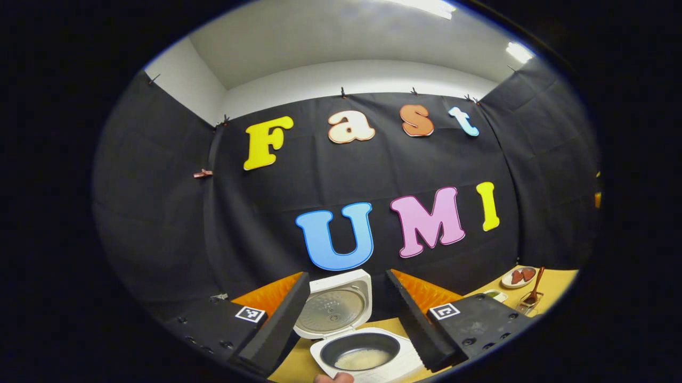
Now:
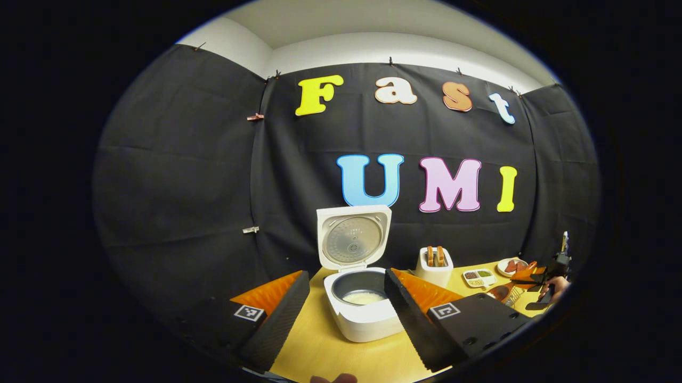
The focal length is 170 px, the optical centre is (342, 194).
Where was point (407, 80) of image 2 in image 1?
[362, 111]
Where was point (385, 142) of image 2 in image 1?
[347, 189]
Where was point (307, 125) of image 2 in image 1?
[258, 181]
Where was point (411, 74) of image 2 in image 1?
[365, 104]
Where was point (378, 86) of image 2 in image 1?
[331, 124]
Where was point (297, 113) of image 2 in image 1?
[246, 167]
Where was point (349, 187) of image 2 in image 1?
[315, 249]
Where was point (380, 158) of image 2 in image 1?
[345, 211]
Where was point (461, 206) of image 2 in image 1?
[445, 240]
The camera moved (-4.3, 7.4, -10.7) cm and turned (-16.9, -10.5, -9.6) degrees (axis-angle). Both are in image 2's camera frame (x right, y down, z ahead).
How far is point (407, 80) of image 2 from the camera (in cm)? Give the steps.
In image 1: (362, 111)
Lens distortion: too large to triangulate
Depth ≈ 72.4 cm
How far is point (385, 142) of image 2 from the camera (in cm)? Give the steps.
In image 1: (347, 189)
Lens distortion: too large to triangulate
Depth ≈ 80.7 cm
